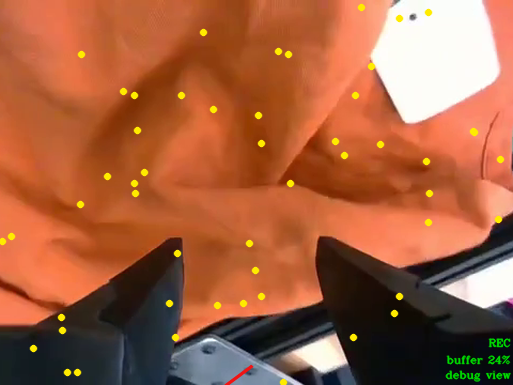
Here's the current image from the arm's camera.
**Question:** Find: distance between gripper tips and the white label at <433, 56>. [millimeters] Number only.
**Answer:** 115

